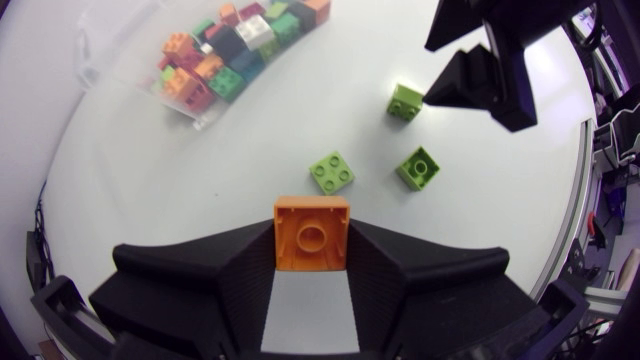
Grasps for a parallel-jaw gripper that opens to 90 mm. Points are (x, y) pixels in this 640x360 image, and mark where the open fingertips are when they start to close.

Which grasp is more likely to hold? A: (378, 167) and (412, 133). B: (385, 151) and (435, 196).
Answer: B

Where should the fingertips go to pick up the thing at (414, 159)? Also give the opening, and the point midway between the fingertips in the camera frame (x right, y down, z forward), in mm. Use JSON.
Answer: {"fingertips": [[407, 199], [419, 144]], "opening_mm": 59, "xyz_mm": [105, 8, 212]}

